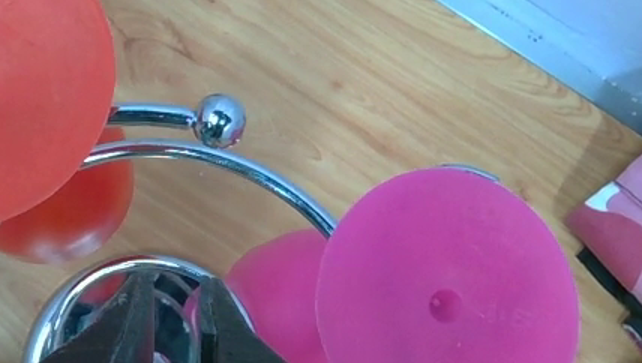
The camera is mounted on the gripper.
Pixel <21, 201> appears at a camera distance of 5.3 in.
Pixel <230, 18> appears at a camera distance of 17.4 in.
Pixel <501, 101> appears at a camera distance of 19.2 in.
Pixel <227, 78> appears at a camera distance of 17.0 in.
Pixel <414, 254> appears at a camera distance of 7.1 in.
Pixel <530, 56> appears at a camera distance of 19.8 in.
